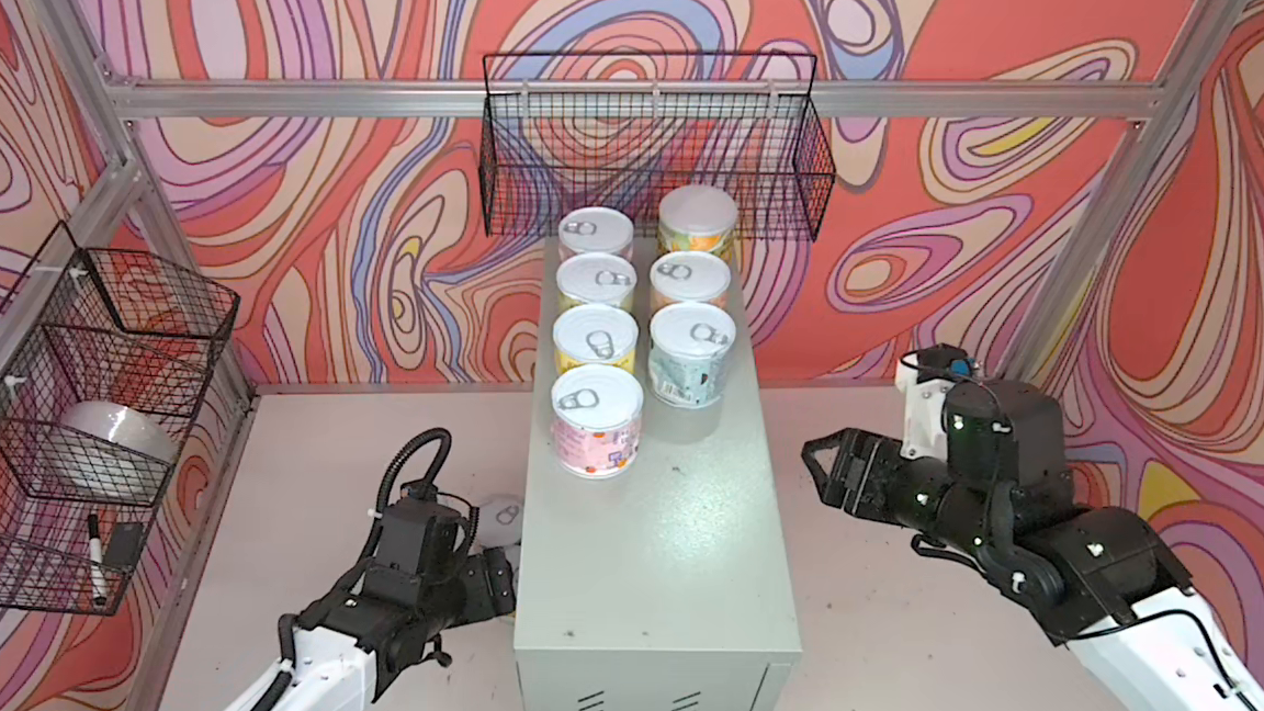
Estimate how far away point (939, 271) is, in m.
1.143
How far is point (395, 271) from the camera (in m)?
1.120
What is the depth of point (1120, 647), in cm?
45.9
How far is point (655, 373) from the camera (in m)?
0.730
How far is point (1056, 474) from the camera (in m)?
0.521
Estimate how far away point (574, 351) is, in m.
0.701
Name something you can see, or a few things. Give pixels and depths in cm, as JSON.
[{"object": "white grey can", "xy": [598, 409], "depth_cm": 65.3}, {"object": "green labelled can", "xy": [590, 278], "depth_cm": 76.1}, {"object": "pink labelled can", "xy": [589, 228], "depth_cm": 80.7}, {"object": "orange red labelled can", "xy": [680, 275], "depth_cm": 76.2}, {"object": "teal can", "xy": [691, 343], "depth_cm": 70.4}, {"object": "orange green lidded can", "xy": [702, 217], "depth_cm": 78.3}]
